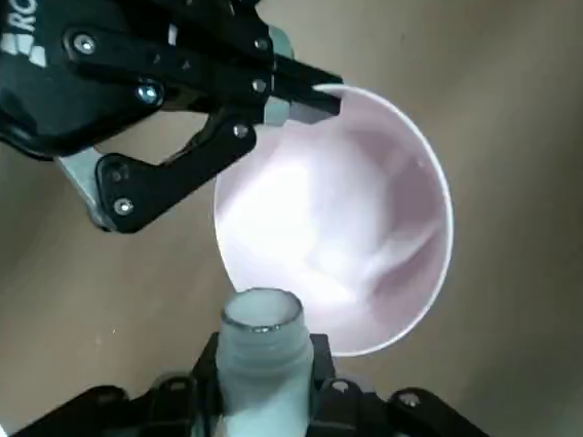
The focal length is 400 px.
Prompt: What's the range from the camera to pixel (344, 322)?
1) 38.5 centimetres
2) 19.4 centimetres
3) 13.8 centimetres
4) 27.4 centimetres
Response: 2) 19.4 centimetres

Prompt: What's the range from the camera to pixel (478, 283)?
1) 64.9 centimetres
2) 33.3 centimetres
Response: 2) 33.3 centimetres

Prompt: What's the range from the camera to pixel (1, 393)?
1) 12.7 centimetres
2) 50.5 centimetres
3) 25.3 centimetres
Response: 2) 50.5 centimetres

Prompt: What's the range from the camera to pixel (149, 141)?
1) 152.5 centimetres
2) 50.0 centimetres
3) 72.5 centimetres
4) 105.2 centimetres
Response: 2) 50.0 centimetres

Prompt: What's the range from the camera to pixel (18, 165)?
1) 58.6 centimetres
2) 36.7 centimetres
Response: 1) 58.6 centimetres

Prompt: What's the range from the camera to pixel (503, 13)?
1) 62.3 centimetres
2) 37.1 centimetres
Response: 2) 37.1 centimetres

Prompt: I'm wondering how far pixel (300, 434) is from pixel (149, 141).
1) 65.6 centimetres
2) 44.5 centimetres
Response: 2) 44.5 centimetres

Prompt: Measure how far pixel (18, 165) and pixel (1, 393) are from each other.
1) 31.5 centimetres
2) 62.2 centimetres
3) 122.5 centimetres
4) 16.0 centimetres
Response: 1) 31.5 centimetres

